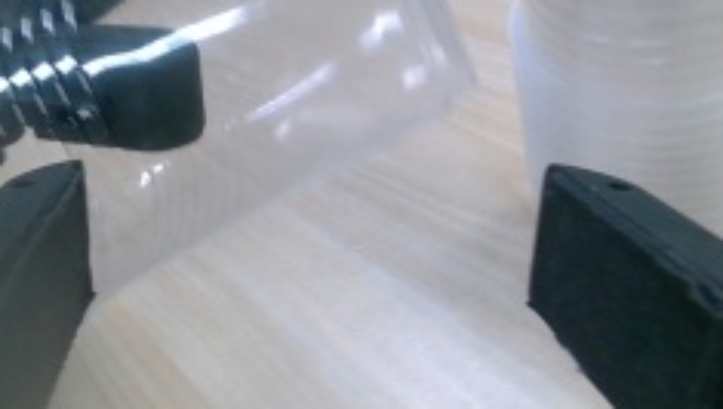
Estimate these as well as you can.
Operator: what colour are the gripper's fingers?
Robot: the gripper's fingers are black.
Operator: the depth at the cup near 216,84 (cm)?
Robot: The depth is 14 centimetres.
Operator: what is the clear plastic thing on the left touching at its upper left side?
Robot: it's next to a black object with shiny ridges.
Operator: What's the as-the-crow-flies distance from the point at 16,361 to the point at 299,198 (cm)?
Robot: Roughly 23 centimetres.
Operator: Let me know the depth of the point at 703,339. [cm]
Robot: Looks like 8 centimetres.
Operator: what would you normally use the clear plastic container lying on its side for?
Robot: holding drinks
